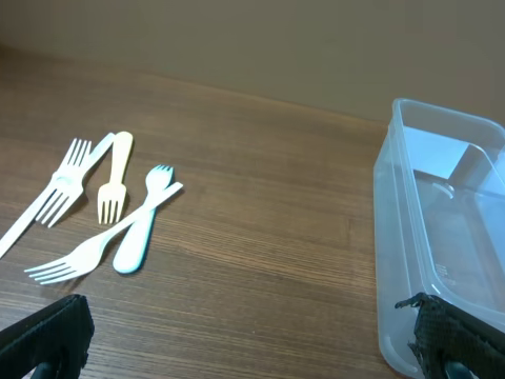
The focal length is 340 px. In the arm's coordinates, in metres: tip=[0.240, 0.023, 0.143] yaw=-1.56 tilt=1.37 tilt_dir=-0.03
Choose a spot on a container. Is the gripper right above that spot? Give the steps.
Container: at (478, 225)
Spot straight below the gripper: below the image
Gap right in the image ≈ 0.296 m
Gap up in the image ≈ 0.239 m
Image right, in the arm's axes = (cos(yaw), sin(yaw)) = (cos(-1.56), sin(-1.56)) = (0.011, -1.000)
Image up, in the arm's axes = (-sin(yaw), cos(yaw)) = (1.000, 0.011)
Move = gap right × image right + gap up × image up = 0.296 × (0.011, -1.000) + 0.239 × (1.000, 0.011) = (0.242, -0.293) m
Goal = tip + move = (0.240, 0.023) + (0.242, -0.293) = (0.482, -0.270) m
Length of the move = √(0.242² + (-0.293)²) = 0.380 m
Lined up (within 0.02 m)? 0.380 ≥ 0.02, so no
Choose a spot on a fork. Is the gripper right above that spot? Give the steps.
Fork: at (78, 263)
Spot straight below the gripper: below the image
Gap right in the image ≈ -0.121 m
Gap up in the image ≈ 0.128 m
Image right, in the arm's axes = (cos(yaw), sin(yaw)) = (cos(-1.56), sin(-1.56)) = (0.011, -1.000)
Image up, in the arm's axes = (-sin(yaw), cos(yaw)) = (1.000, 0.011)
Move = gap right × image right + gap up × image up = -0.121 × (0.011, -1.000) + 0.128 × (1.000, 0.011) = (0.127, 0.122) m
Goal = tip + move = (0.240, 0.023) + (0.127, 0.122) = (0.367, 0.145) m
Length of the move = √(0.127² + 0.122²) = 0.176 m
Lined up (within 0.02 m)? 0.176 ≥ 0.02, so no
